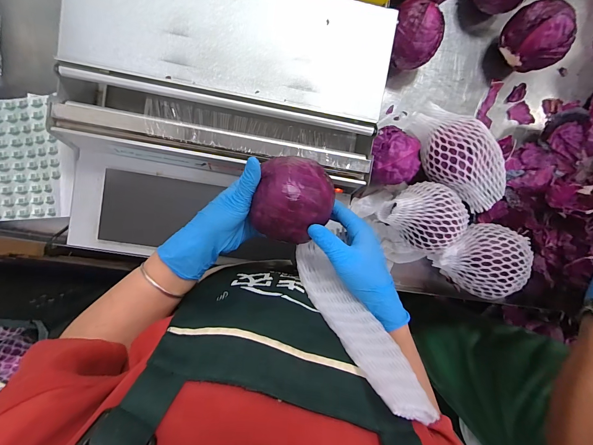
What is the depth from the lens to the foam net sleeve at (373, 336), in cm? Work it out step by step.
Edge pixels: (297, 245), (427, 424)
Actual size across the line of sight ≈ 24.8 cm
Apparent size = √((427 - 297)² + (424 - 245)²) = 221 px
Focal length ≈ 300 px
Distance = focal length × actual size / apparent size = 300 × 24.8 / 221 = 33.7 cm
